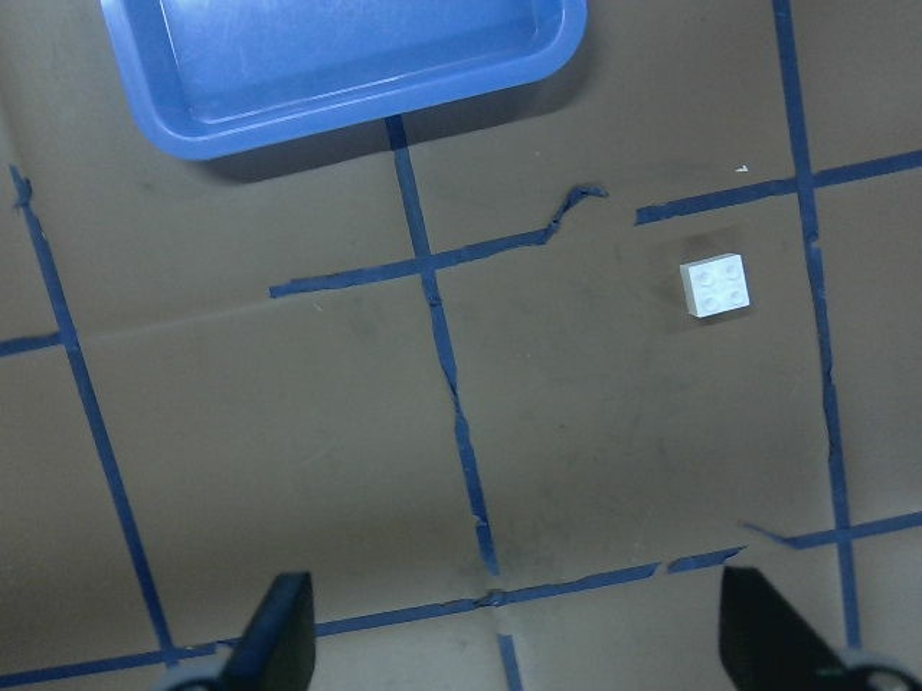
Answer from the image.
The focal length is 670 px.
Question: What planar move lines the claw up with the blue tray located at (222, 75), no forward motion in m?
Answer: 0.160 meters left and 0.194 meters up.

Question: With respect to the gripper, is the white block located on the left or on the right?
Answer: Right.

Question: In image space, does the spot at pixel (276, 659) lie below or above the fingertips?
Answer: Below.

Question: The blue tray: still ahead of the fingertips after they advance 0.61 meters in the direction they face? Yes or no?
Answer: No.

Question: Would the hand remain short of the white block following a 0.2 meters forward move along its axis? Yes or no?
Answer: Yes.

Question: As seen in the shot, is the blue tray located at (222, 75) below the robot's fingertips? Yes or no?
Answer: No.

